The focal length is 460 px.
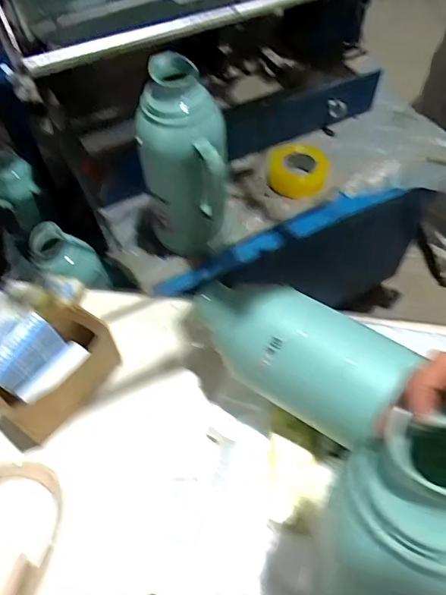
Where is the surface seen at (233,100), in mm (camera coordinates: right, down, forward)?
(23, -442, 1022)

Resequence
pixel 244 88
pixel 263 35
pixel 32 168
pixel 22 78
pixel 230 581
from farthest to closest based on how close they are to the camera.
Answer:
pixel 32 168 → pixel 263 35 → pixel 244 88 → pixel 230 581 → pixel 22 78

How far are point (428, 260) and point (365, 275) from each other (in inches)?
12.14

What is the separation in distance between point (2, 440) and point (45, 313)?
0.709ft

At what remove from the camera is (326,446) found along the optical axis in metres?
0.643

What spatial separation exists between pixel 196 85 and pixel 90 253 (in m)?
0.462

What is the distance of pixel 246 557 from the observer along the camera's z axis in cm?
55.5

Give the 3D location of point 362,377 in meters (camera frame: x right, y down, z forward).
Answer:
(0.176, 0.101, 0.575)

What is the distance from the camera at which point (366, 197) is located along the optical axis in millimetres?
1027

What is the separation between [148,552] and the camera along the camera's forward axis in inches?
25.07

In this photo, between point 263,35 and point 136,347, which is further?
point 263,35

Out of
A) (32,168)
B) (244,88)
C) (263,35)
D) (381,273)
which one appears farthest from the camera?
(381,273)

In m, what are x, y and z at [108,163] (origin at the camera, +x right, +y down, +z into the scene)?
(-0.237, -0.278, 0.945)

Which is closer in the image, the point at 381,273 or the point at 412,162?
the point at 412,162

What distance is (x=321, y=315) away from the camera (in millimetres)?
609

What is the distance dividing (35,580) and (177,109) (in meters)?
0.706

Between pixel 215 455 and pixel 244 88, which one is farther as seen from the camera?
pixel 244 88

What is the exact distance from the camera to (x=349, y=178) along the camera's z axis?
1.044m

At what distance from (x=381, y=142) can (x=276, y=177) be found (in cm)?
28.8

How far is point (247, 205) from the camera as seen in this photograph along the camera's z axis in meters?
1.013

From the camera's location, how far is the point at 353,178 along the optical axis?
1.044 meters

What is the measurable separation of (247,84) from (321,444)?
77.1cm

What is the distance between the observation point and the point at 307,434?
2.135 ft
